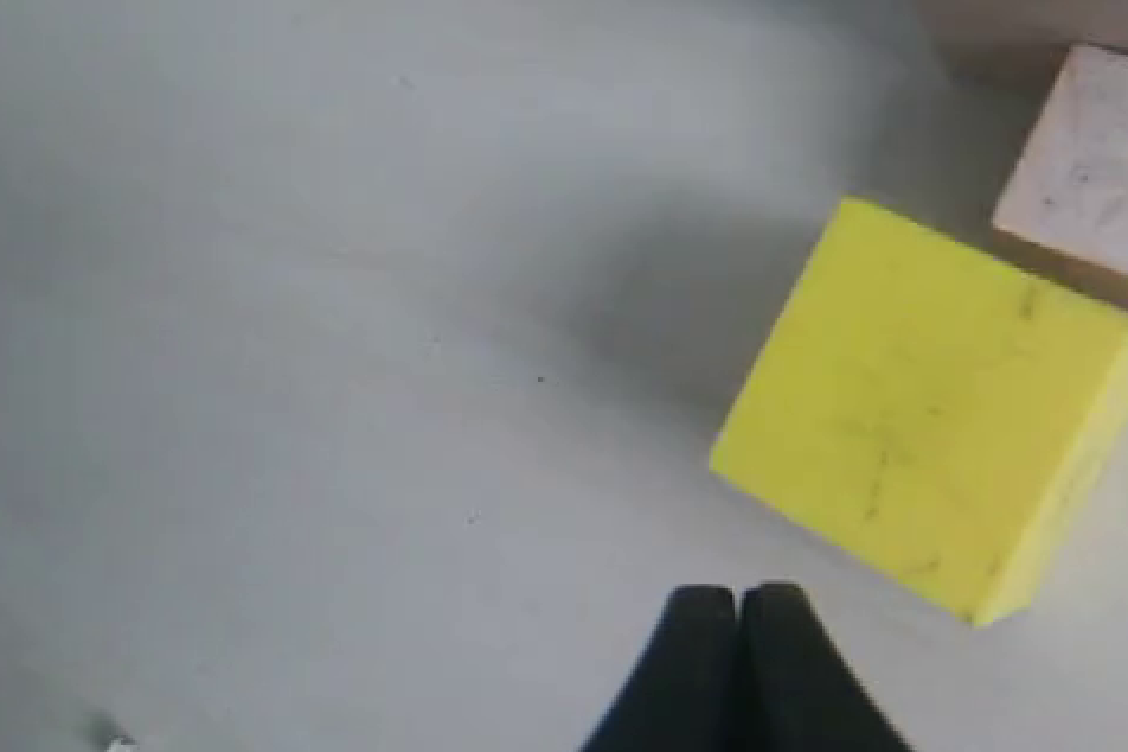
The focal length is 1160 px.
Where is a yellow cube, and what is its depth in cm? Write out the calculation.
Location: (934, 404)
Opposite edges: (852, 551), (1008, 266)
Apparent size = √((1008 − 852)² + (551 − 266)²) = 325 px
Real size ≈ 5.9 cm
Depth = focal length × real size ÷ apparent size = 1160 × 5.9 ÷ 325 = 21.1 cm
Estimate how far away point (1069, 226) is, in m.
0.23
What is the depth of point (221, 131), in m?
0.38
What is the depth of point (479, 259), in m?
0.33
